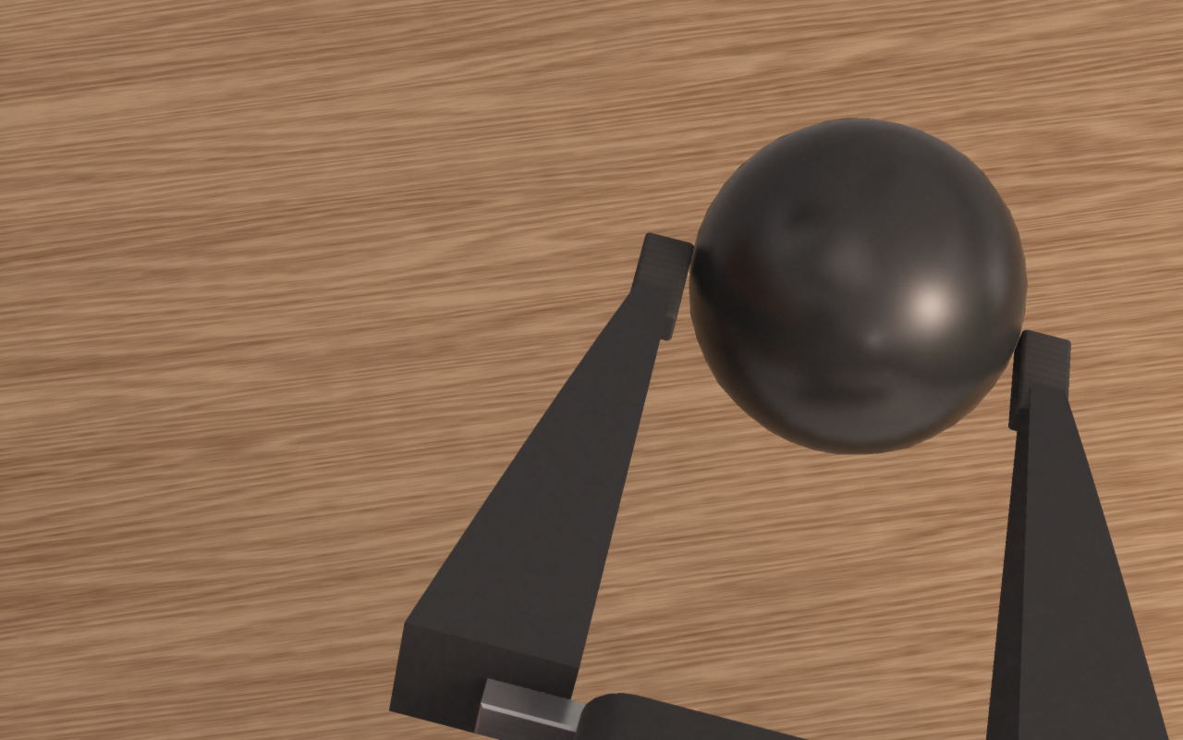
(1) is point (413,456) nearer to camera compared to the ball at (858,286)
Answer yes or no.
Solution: No.
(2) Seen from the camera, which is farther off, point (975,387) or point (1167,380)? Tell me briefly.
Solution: Probably point (1167,380).
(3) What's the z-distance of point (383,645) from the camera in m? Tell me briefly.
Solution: About 1.98 m from the camera.
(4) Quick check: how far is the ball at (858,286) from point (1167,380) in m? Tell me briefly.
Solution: roughly 1.79 m
